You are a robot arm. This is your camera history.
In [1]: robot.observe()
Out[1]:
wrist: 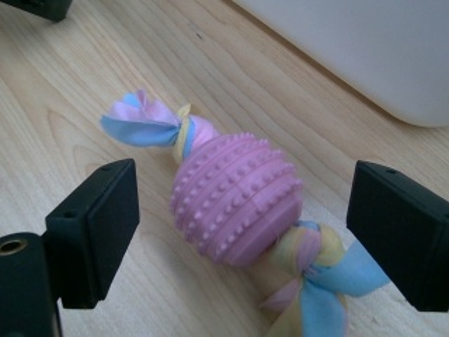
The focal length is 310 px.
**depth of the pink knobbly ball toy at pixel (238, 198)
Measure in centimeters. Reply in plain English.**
Depth: 10.9 cm.

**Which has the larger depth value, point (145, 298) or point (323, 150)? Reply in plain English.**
Point (323, 150) is the farther one.

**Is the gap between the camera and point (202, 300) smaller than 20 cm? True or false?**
true

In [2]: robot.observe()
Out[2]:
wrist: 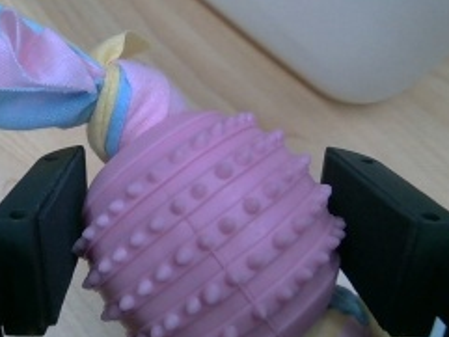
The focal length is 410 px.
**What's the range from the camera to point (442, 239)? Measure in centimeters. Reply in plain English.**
7.4 cm or so.

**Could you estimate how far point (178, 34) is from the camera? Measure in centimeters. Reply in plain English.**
Around 22.4 cm.

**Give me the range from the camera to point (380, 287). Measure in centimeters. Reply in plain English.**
It's about 8.1 cm away.

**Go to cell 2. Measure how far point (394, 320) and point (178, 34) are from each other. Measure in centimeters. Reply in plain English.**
They're about 18.7 cm apart.

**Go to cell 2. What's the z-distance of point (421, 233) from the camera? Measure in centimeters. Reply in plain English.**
7.3 cm, roughly.

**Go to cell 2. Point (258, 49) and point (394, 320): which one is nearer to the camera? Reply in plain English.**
Pretty sure it's point (394, 320).

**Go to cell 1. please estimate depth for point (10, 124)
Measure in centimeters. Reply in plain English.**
It's 17.9 cm away.

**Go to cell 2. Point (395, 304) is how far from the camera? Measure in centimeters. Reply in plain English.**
That's 7.8 cm.

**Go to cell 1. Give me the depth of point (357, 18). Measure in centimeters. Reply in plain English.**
The camera is 14.8 cm from point (357, 18).

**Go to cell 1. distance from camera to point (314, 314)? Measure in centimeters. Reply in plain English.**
It's 12.0 cm away.

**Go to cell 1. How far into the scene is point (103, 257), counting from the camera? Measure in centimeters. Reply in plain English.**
The camera is 7.1 cm from point (103, 257).

